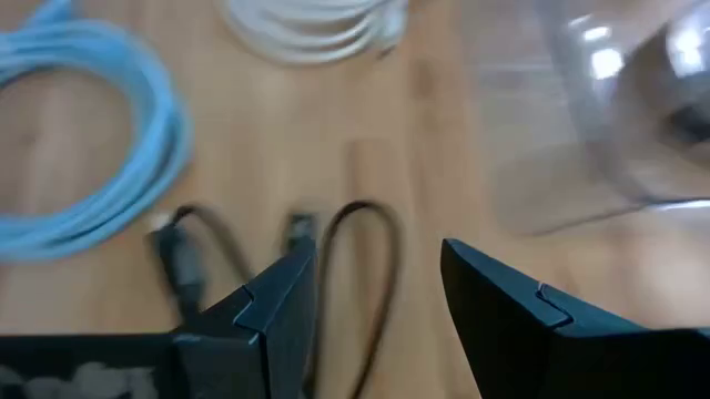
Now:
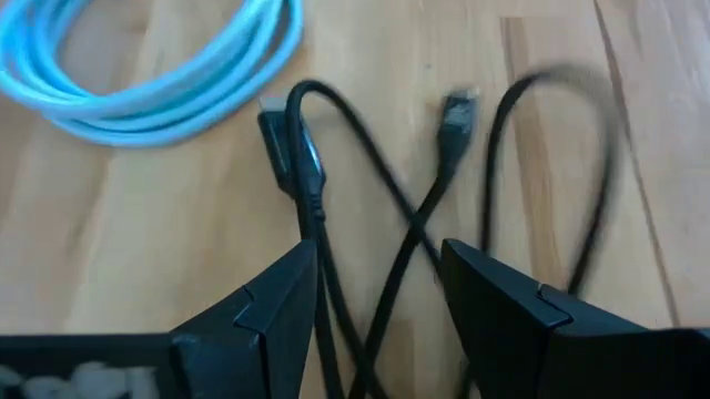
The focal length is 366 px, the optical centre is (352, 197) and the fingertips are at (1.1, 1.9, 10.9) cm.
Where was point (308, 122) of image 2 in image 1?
[191, 236]
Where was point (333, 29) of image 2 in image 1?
[212, 154]
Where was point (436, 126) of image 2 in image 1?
[285, 241]
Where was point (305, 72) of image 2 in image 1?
[189, 192]
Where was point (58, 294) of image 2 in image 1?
out of view
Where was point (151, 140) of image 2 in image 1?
[54, 251]
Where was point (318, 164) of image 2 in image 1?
[197, 273]
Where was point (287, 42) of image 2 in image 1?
[173, 169]
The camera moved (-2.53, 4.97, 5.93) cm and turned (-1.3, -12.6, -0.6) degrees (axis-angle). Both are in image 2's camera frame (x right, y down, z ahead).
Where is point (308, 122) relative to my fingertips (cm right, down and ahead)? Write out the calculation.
In image 1: (191, 236)
Lens distortion: small
Corrected for the turn = (191, 236) rotated by (1.3, 12.6, 0.6) degrees = (280, 224)
Disparity in y = 224 - 122 = 102 px
Pixels from centre = 224 - 197 = 27 px
Depth = (focal length × move down - pixels from centre × move ahead) / disparity = (366 × 4.97 - 27 × 5.93) / 102 = (1819.02 - 160.11) / 102 = 1658.91 / 102 = 16.3 cm
Right of the camera = (x - centre x) × depth / focal length = (308 - 352) × 16.3 / 366 = -2.0 cm
Down from the camera = (y - centre y) × depth / focal length = (122 - 197) × 16.3 / 366 = -3.3 cm
Offset = (right, down, depth) - fingertips = (-2.0, -3.3, 16.3) - (1.1, 1.9, 10.9) = (-3.1, -5.2, 5.4) cm
Between the fingers? no
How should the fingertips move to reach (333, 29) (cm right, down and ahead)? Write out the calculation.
In image 1: (212, 154)
Lens distortion: small
Corrected for the turn = (212, 154) rotated by (1.3, 12.6, 0.6) degrees = (299, 147)
Disparity in y = 147 - 29 = 118 px
Pixels from centre = 147 - 197 = -50 px
Depth = (focal length × move down - pixels from centre × move ahead) / disparity = (366 × 4.97 - (-50) × 5.93) / 118 = (1819.02 - (-296.5)) / 118 = 2115.52 / 118 = 17.9 cm
Right of the camera = (x - centre x) × depth / focal length = (333 - 352) × 17.9 / 366 = -0.9 cm
Down from the camera = (y - centre y) × depth / focal length = (29 - 197) × 17.9 / 366 = -8.2 cm
Offset = (right, down, depth) - fingertips = (-0.9, -8.2, 17.9) - (1.1, 1.9, 10.9) = (-2.0, -10.1, 7.0) cm
Between the fingers? no
